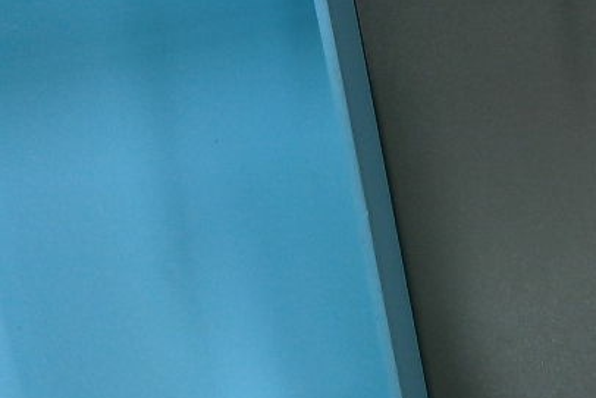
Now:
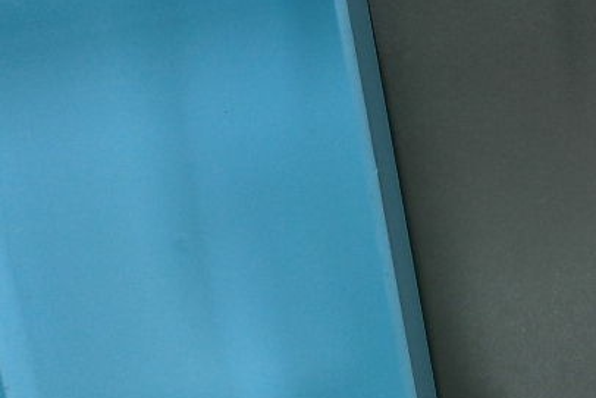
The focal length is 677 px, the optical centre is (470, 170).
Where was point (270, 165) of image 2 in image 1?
[263, 192]
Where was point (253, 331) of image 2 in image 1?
[246, 360]
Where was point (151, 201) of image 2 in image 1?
[143, 230]
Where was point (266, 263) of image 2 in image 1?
[259, 292]
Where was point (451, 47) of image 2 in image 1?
[445, 72]
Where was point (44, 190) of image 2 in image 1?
[34, 219]
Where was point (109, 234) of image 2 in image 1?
[100, 263]
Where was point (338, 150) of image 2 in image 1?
[331, 177]
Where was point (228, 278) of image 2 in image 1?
[221, 307]
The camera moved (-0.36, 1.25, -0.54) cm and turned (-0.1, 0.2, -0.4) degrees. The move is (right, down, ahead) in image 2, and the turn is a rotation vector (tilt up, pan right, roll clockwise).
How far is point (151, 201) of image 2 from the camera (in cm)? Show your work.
Match in image 1: (143, 230)
Lens distortion: small
Corrected for the turn = (143, 230) rotated by (0.1, -0.2, 0.4) degrees = (140, 227)
Shift in y = 227 - 201 = 26 px
Pixels from centre = 227 - 170 = 57 px
Depth = (focal length * move down - pixels from centre * move ahead) / shift = (677 * 1.25 - 57 * (-0.54)) / 26 = (846.25 - (-30.78)) / 26 = 877.03 / 26 = 33.7 cm
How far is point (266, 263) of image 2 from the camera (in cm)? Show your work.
Match in image 1: (259, 292)
Lens distortion: small
Corrected for the turn = (259, 292) rotated by (0.1, -0.2, 0.4) degrees = (256, 289)
Shift in y = 289 - 263 = 26 px
Pixels from centre = 289 - 170 = 119 px
Depth = (focal length * move down - pixels from centre * move ahead) / shift = (677 * 1.25 - 119 * (-0.54)) / 26 = (846.25 - (-64.26)) / 26 = 910.51 / 26 = 35.0 cm
